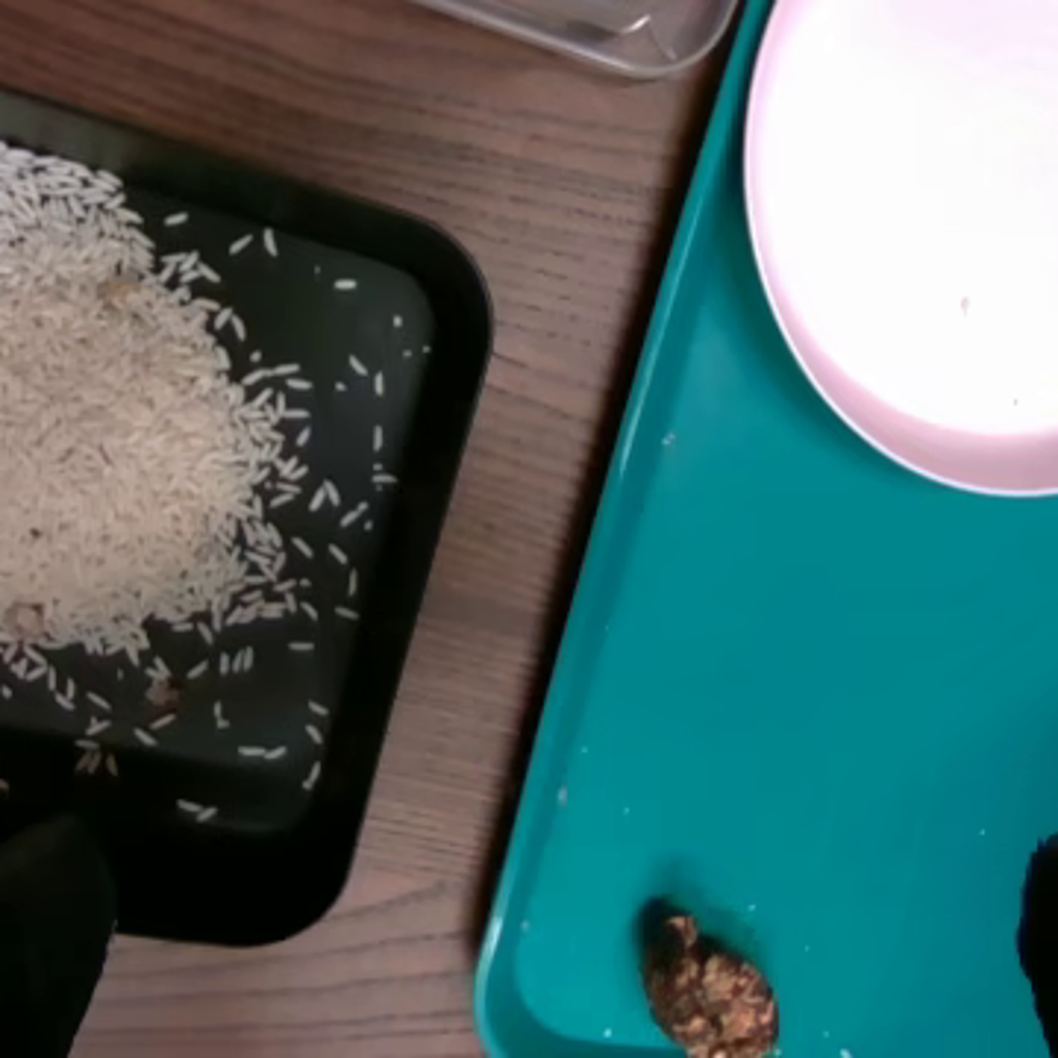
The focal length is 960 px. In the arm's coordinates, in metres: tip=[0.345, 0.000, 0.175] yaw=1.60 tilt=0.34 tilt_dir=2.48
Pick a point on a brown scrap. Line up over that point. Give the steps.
Brown scrap: at (706, 988)
Spot straight below the gripper: (435, 548)
Offset right in the image ≈ 0.079 m
Offset up in the image ≈ -0.141 m
Image right, in the arm's axes = (cos(yaw), sin(yaw)) = (cos(1.60), sin(1.60)) = (-0.029, 1.000)
Image up, in the arm's axes = (-sin(yaw), cos(yaw)) = (-1.000, -0.029)
Move = offset right × image right + offset up × image up = 0.079 × (-0.029, 1.000) + (-0.141) × (-1.000, -0.029) = (0.139, 0.083) m
Target = tip + move = (0.345, 0.000) + (0.139, 0.083) = (0.484, 0.083) m
Length of the move = √(0.139² + 0.083²) = 0.162 m
Already lined up (within 0.02 m)? 0.162 ≥ 0.02, so no
